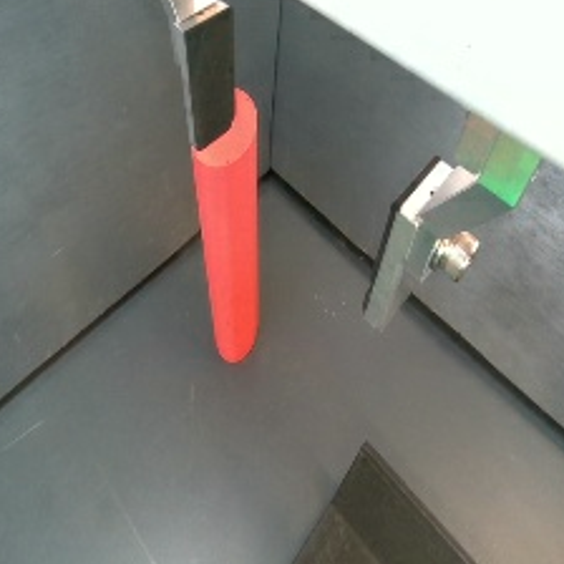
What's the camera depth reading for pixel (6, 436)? ~277 mm
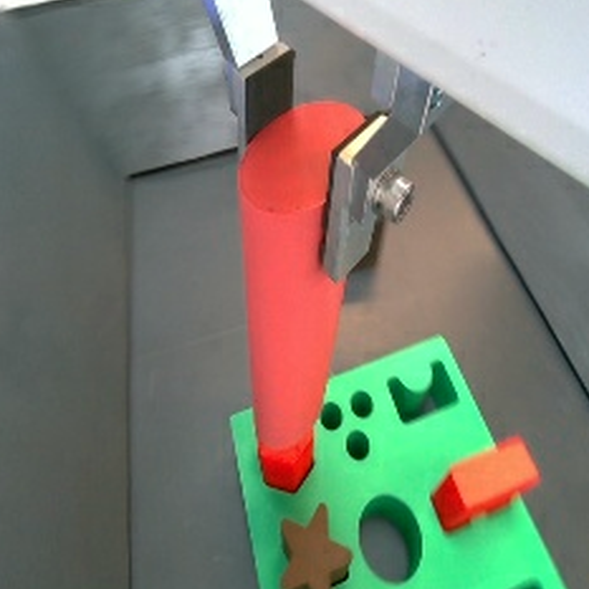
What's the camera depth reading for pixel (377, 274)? ~524 mm
